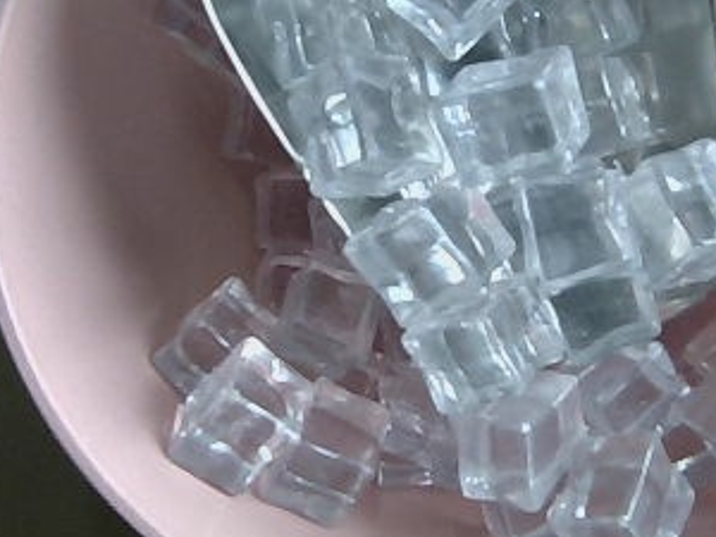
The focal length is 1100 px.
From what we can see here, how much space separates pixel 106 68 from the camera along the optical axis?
258mm

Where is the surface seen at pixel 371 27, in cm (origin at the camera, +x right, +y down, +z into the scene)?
(0.3, -4.9, 22.4)

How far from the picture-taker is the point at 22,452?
12.53 inches

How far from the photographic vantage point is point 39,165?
240mm

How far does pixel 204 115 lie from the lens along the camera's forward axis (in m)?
0.291

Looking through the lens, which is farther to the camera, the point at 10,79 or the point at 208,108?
the point at 208,108

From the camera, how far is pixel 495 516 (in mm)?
254

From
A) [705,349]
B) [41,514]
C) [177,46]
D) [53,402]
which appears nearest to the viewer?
[53,402]

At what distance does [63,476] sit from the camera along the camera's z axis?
0.317 m

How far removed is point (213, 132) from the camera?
0.960 feet

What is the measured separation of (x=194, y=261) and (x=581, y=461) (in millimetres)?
113

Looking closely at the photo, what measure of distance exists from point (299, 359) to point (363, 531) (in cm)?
4.3

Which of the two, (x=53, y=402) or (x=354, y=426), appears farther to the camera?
(x=354, y=426)

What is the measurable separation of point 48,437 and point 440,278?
14.6 cm

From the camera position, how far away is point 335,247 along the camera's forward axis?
0.261 m

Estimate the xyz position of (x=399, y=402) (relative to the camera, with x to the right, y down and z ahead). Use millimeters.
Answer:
(10, 31, 257)

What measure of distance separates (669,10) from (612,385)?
0.263ft

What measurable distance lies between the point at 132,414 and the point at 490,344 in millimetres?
79

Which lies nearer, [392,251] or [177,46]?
[392,251]

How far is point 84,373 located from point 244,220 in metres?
0.076

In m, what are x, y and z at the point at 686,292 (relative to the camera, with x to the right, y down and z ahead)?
(0.074, 0.005, 0.245)

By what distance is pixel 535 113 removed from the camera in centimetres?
21.3

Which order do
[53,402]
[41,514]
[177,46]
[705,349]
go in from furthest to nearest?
[41,514], [177,46], [705,349], [53,402]
